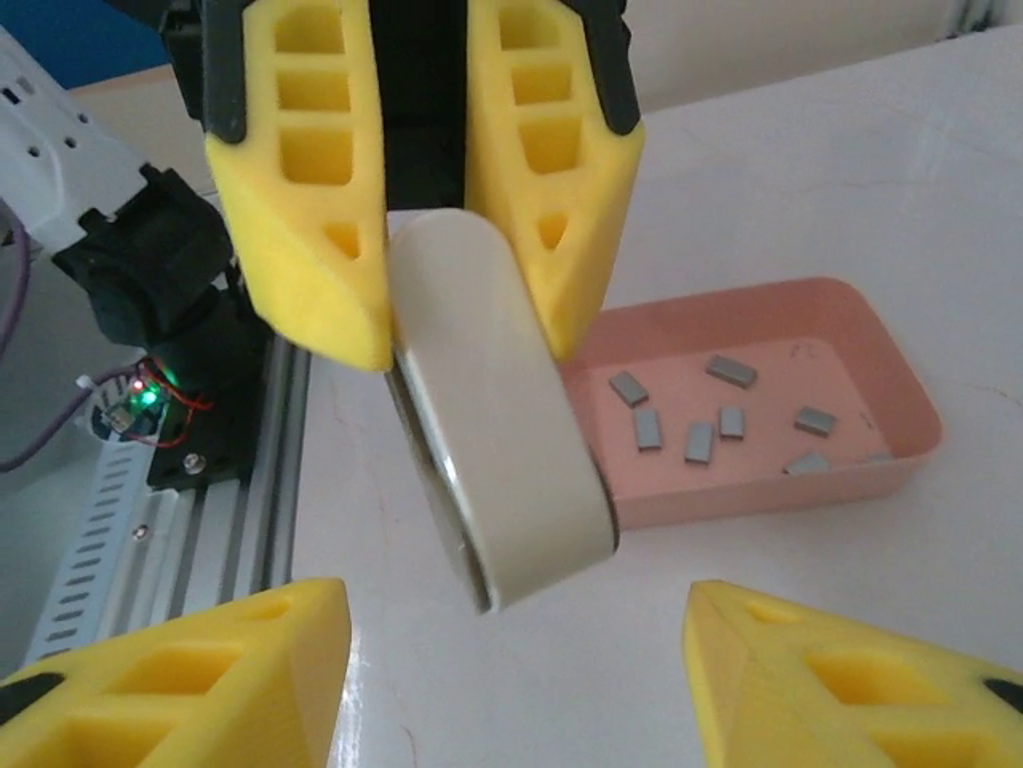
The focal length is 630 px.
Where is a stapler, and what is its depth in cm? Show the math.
Position in the image: (504, 440)
Opposite edges: (409, 224), (551, 583)
Span in pixels = √((551 − 409)² + (583 − 224)²) = 386 px
Physical span ≈ 5.9 cm
Depth = focal length × physical span ÷ span in pixels = 630 × 5.9 ÷ 386 = 9.6 cm
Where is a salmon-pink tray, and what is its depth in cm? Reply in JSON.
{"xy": [895, 386], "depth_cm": 32.4}
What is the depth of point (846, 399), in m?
0.36
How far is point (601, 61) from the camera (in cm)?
10.6
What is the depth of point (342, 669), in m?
0.09
